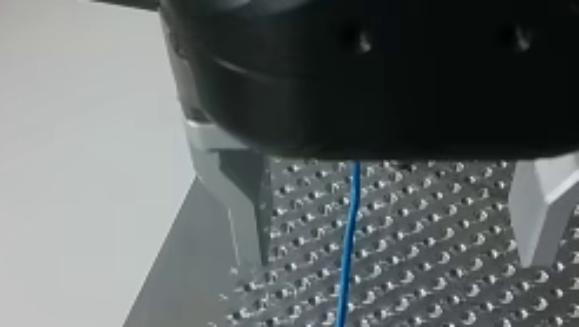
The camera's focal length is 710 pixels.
Looking through the camera, the spot at column 293, row 248 is about 44.6 centimeters away.
Of the spot at column 464, row 323 and the spot at column 52, row 88, the more remote from the camera is the spot at column 52, row 88.
From the viewpoint of this photo, the spot at column 213, row 217 is 46.4 centimeters away.
